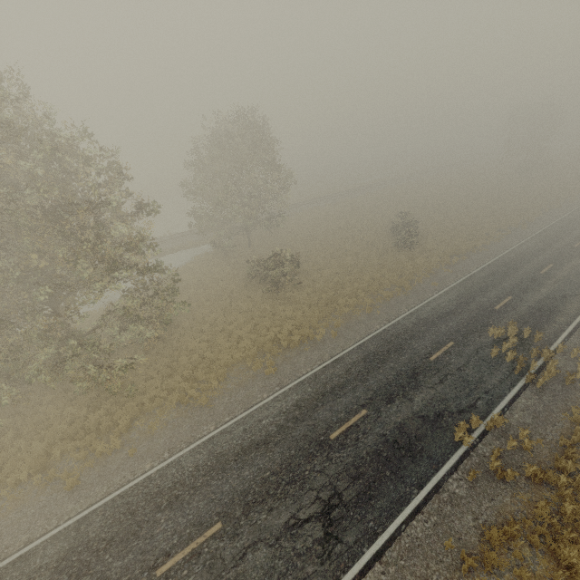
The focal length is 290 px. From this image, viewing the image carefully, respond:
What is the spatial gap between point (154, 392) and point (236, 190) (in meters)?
19.7

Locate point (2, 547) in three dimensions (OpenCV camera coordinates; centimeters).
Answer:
(-1043, 935, 1052)

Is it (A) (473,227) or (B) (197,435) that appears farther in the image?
(A) (473,227)

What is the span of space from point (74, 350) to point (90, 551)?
7556 mm

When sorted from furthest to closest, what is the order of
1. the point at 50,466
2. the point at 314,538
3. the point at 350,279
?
the point at 350,279 > the point at 50,466 > the point at 314,538

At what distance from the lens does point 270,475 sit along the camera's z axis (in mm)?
11555

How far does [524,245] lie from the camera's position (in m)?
27.8

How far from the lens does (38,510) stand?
11484 millimetres

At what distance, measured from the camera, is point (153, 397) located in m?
16.1

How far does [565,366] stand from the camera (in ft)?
49.9

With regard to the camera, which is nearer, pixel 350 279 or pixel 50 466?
pixel 50 466

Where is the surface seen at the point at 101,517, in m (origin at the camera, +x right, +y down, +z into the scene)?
(-7.07, 8.53, 10.90)

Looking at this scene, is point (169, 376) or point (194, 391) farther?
point (169, 376)

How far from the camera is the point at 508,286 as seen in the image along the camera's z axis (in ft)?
71.1

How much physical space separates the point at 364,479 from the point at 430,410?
458cm

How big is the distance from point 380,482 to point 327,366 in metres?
6.37

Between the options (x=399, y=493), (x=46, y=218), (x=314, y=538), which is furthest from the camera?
(x=46, y=218)

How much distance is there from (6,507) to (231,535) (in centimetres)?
938

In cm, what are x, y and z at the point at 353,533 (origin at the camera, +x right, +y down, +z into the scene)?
(215, 819, 977)

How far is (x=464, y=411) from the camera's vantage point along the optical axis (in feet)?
43.4

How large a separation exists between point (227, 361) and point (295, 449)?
7.12 metres

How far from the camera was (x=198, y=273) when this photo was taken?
2962cm
